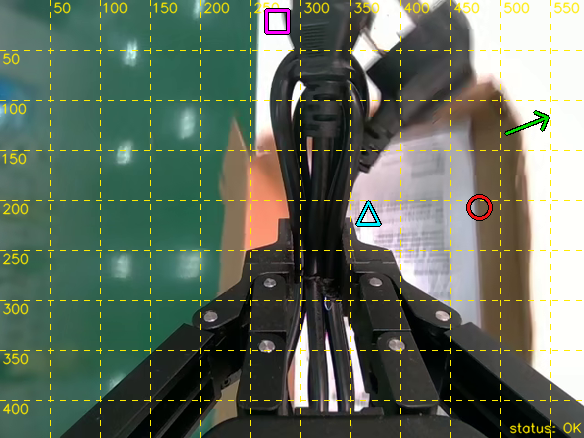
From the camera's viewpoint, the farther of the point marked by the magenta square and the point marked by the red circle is the point marked by the magenta square.
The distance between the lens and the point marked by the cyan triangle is 0.288 m.
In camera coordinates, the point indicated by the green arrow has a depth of 0.214 m.
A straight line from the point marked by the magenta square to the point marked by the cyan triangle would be 0.191 m long.
